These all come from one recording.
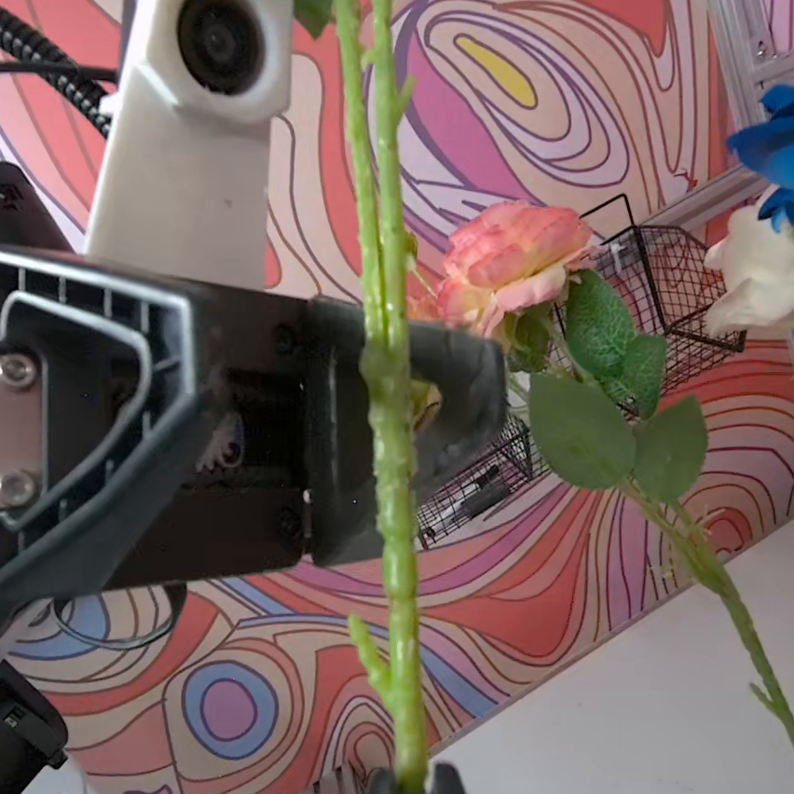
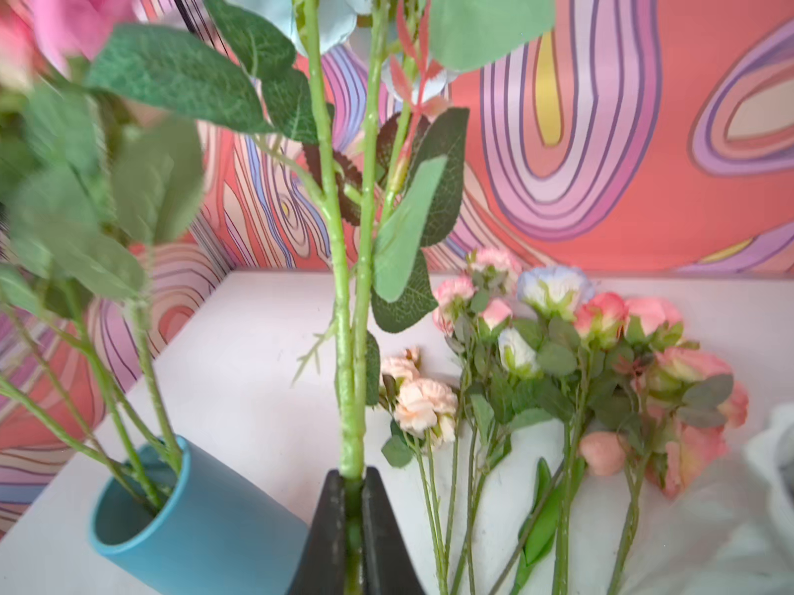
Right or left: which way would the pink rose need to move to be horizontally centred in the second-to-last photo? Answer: left
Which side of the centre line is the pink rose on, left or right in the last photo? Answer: right
